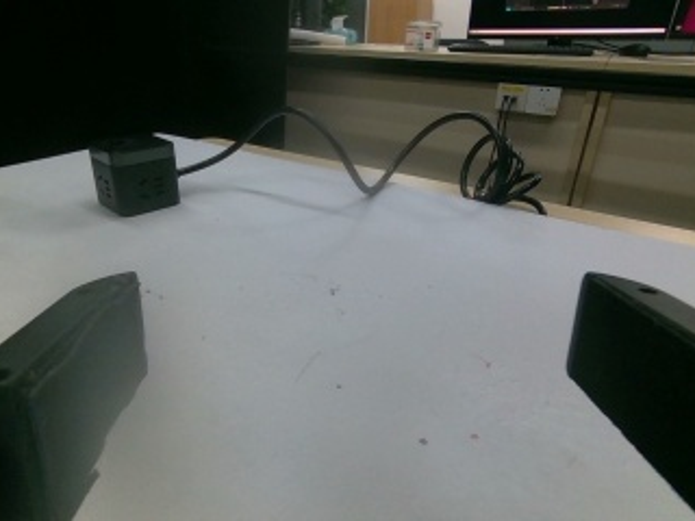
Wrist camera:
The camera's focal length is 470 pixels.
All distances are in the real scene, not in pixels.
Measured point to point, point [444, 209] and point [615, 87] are 115.0 cm apart.
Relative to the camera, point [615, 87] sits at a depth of 130.4 cm.
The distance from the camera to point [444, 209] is 43.3 cm.
